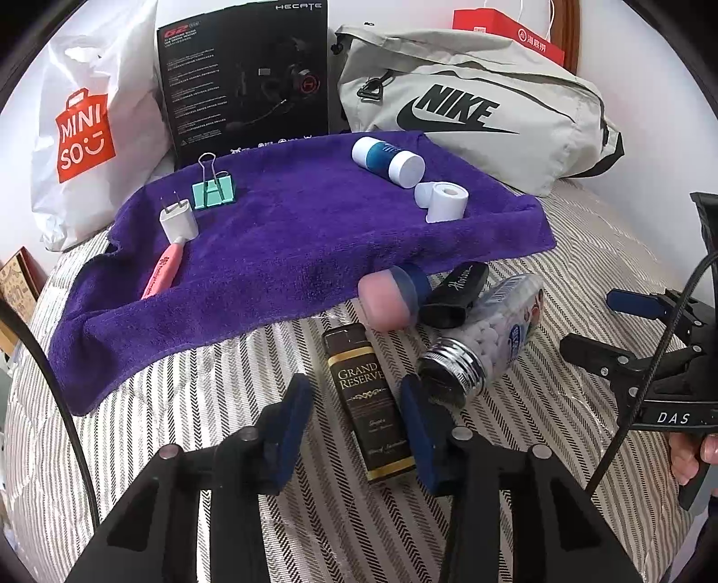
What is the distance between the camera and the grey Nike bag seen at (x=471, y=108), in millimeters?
232 millimeters
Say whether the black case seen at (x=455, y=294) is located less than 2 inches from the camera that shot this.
no
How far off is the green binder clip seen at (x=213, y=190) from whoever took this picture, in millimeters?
219 millimeters
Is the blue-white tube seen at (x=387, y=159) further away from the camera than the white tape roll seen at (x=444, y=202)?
yes
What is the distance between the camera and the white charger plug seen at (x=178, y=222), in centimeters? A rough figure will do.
18 centimeters
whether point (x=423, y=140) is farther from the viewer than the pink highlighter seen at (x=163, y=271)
yes
